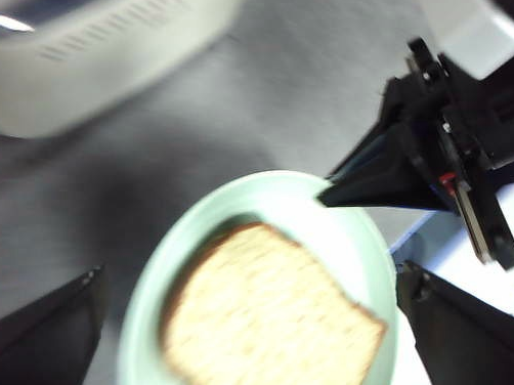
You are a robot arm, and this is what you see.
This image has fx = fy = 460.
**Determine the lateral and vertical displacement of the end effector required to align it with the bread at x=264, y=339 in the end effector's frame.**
0.4 centimetres right, then 10.1 centimetres down

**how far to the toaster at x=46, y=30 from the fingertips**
17.3 centimetres

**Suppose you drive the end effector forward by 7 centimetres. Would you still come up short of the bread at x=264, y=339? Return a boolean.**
True

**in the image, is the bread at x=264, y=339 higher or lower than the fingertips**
Lower

